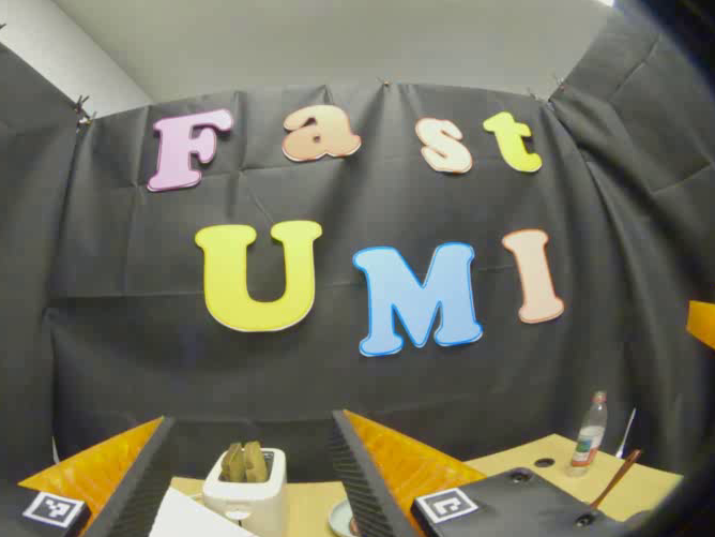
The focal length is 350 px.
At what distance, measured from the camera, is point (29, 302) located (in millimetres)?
683

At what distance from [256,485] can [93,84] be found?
3.02 m

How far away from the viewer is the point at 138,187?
0.93 meters

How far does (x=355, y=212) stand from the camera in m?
0.95

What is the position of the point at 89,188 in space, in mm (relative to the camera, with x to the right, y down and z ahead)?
(-935, -343, 912)

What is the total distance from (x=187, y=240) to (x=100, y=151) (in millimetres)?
636

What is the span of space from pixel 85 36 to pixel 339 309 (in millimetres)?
3069

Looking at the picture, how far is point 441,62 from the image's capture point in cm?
214.1

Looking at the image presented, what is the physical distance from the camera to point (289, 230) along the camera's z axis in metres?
0.91

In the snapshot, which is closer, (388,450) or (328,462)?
(388,450)

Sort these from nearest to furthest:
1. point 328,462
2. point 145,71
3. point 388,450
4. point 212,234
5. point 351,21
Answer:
point 388,450, point 328,462, point 212,234, point 351,21, point 145,71

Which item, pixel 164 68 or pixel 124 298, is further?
pixel 164 68

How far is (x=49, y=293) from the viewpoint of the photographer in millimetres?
786

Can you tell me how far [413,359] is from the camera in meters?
0.86

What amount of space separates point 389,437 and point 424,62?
2.81 m

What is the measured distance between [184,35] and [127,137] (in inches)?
70.19

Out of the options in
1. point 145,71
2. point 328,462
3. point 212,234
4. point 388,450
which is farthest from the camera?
point 145,71

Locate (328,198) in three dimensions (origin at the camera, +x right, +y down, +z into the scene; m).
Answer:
(-0.078, -0.224, 0.956)

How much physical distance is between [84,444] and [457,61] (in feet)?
10.64

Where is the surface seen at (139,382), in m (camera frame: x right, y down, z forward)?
(-0.583, 0.374, 0.760)

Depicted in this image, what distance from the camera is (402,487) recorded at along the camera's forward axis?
9.3cm

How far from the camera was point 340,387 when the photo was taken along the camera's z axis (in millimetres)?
828

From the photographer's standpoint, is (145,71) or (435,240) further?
(145,71)
